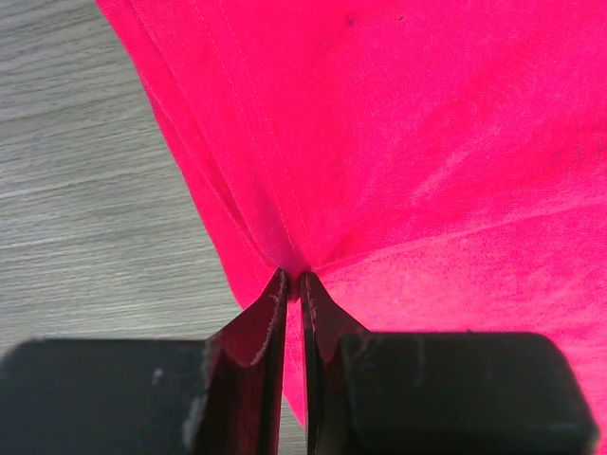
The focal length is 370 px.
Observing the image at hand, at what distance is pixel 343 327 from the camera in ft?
0.288

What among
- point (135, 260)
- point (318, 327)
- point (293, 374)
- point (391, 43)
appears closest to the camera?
point (318, 327)

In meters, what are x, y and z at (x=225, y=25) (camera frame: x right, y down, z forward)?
(-0.024, -0.062, 0.112)

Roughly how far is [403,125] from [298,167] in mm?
39

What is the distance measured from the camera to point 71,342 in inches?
1.35

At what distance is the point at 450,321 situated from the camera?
173mm

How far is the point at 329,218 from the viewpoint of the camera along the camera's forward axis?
0.469 feet

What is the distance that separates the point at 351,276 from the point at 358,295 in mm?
12

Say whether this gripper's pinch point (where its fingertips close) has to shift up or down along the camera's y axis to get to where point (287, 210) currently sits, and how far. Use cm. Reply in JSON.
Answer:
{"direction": "up", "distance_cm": 2.5}

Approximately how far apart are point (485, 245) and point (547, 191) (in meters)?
0.031

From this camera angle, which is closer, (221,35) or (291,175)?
(221,35)

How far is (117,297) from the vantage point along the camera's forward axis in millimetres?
184

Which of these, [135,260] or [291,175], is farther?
[135,260]

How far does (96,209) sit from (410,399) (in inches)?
6.23

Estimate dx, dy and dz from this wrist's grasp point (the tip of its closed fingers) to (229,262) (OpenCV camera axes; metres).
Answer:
(-0.030, -0.004, 0.016)

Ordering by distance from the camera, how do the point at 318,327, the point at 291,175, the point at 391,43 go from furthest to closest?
the point at 291,175 → the point at 391,43 → the point at 318,327

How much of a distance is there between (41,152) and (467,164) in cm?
15.9

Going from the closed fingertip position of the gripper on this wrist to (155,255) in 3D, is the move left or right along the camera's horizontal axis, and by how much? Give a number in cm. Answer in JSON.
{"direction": "left", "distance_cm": 6.4}

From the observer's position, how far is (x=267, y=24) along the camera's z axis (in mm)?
111

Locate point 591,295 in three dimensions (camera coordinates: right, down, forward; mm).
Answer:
(127, 29, 163)

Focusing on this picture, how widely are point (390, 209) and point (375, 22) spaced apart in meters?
0.063

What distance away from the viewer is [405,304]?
0.555 ft

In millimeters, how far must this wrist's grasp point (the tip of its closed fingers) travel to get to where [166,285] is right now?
70

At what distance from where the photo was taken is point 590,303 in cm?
16.7

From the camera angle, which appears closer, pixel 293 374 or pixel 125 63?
pixel 125 63

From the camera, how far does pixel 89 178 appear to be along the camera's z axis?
5.77 inches

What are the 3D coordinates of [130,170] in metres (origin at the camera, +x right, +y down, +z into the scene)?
(-0.067, -0.023, 0.144)
